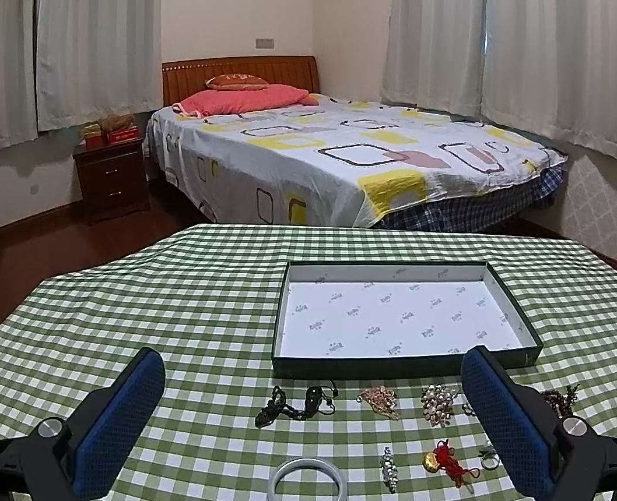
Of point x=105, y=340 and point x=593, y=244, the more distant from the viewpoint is point x=593, y=244.
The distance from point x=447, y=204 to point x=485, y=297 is 0.524 meters.
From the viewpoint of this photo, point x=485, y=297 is 0.514 meters away.
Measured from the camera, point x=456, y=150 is 1.221 meters away.
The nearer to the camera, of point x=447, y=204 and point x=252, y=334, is point x=252, y=334.
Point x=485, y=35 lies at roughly 1.604 meters from the camera.
